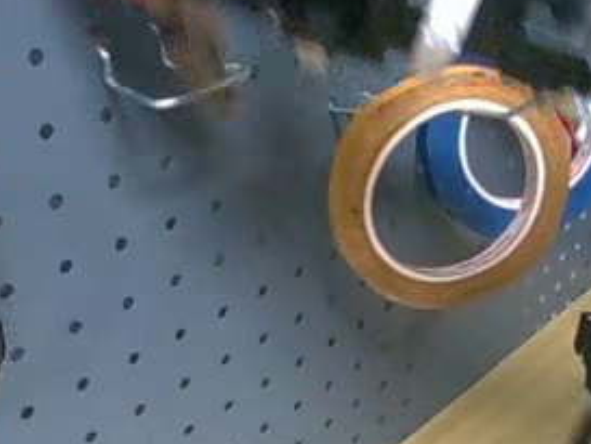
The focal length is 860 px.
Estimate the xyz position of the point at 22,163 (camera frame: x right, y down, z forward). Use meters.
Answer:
(-0.079, -0.017, 0.243)

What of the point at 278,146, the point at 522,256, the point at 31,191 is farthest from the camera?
the point at 522,256

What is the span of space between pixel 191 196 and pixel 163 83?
0.042 meters

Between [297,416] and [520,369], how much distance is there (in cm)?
18.0

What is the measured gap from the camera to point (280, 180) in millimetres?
328

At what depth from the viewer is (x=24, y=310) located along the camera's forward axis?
0.255 m

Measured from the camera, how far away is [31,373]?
0.862ft

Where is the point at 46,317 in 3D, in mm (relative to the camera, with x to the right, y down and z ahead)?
(-78, 30, 262)

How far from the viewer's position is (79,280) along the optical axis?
0.880 ft

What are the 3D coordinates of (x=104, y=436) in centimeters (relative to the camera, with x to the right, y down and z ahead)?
(-6.7, 7.6, 29.4)

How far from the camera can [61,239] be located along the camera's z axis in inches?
10.22

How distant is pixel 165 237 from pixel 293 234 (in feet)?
0.217

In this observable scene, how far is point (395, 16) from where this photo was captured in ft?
0.682

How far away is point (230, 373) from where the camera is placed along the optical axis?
1.096 ft

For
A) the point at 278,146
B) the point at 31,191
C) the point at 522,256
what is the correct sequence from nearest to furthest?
1. the point at 31,191
2. the point at 278,146
3. the point at 522,256

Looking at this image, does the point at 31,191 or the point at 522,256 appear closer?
the point at 31,191

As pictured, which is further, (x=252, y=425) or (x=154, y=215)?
(x=252, y=425)

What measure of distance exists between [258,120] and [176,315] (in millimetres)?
76

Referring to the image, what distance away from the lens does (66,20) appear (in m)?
0.243

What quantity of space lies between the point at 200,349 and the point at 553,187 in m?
0.169

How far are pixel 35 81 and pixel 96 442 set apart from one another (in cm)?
12.8

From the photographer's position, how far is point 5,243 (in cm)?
24.5
